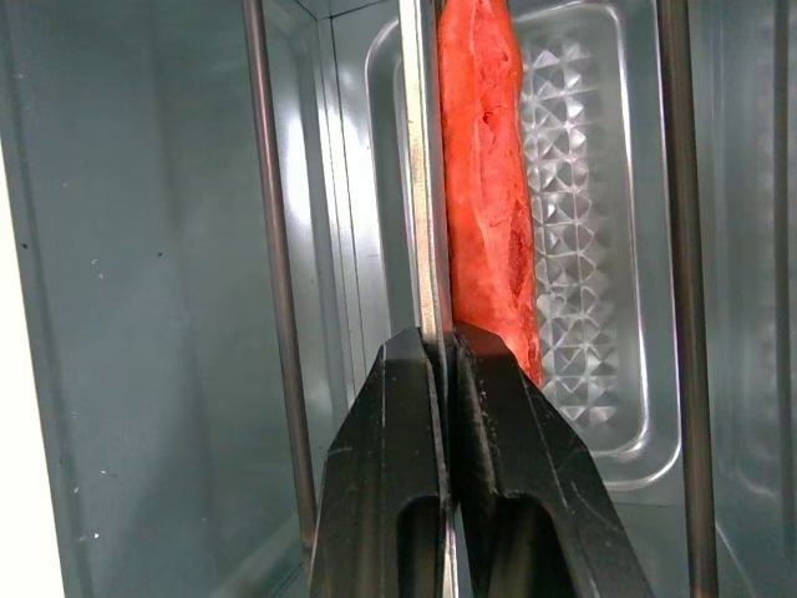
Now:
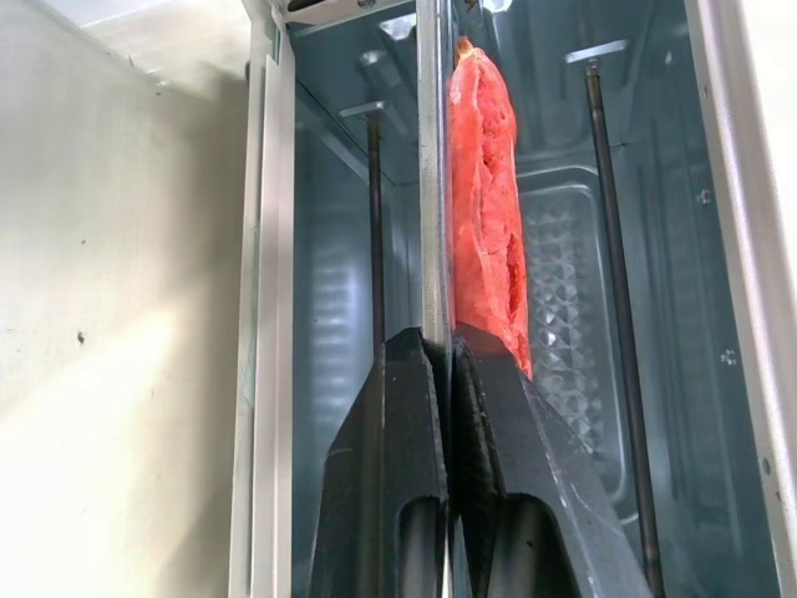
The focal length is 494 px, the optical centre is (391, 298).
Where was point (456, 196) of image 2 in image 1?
moved
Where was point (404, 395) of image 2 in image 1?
on the gripper
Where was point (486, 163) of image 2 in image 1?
moved
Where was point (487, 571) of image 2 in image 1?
on the gripper
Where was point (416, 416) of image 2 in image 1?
on the gripper
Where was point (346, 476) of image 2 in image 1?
on the gripper
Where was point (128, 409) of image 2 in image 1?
out of view
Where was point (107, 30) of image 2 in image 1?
out of view
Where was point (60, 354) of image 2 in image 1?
out of view
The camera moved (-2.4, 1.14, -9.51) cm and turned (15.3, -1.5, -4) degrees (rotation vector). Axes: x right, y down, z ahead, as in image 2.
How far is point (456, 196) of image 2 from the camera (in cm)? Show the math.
Same point in image 1: it moved, so can't triangulate
Depth ≈ 10.0 cm
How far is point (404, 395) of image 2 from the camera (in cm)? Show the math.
Same point in image 1: it moves with the camera, so can't triangulate
Depth ≈ 6.8 cm
